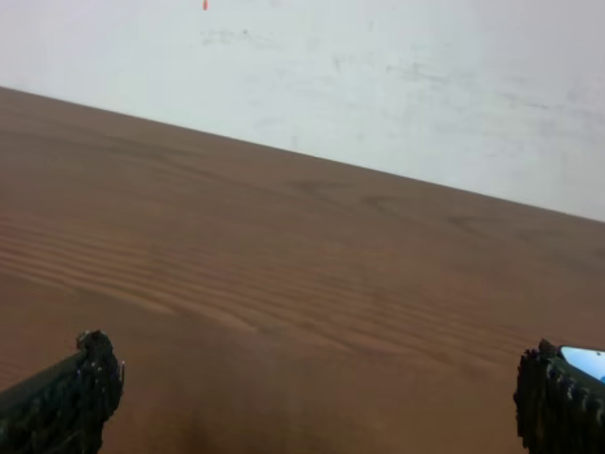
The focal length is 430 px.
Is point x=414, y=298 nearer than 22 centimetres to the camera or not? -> No.
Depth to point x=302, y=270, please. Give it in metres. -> Approximately 0.389 metres.
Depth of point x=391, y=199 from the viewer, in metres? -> Roughly 0.545 metres from the viewpoint.
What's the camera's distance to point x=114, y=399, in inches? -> Around 4.0 inches.
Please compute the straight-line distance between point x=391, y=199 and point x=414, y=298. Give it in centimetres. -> That's roughly 19.0 centimetres.
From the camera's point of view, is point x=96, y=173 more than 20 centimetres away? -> Yes.
